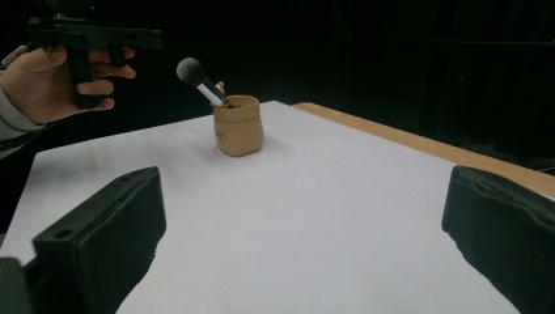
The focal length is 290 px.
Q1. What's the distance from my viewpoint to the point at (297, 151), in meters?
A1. ~0.45 m

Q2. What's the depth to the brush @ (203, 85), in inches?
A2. ~16 in

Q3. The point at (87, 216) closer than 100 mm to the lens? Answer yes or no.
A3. yes

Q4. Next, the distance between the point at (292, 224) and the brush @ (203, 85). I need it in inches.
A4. ~9 in

